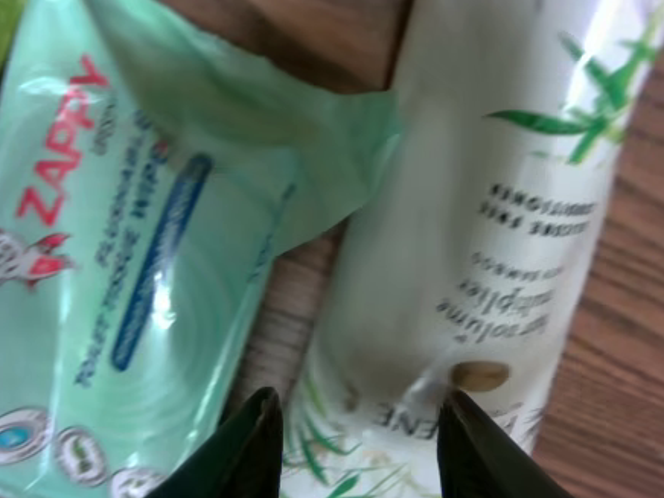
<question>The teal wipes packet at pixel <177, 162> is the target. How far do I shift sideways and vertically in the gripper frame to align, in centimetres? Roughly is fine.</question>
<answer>left: 4 / up: 4</answer>
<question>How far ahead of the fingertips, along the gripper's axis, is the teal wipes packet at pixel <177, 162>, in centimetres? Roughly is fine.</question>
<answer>4</answer>
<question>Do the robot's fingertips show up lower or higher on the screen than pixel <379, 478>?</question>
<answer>higher</answer>
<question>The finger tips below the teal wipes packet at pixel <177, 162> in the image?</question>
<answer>yes</answer>
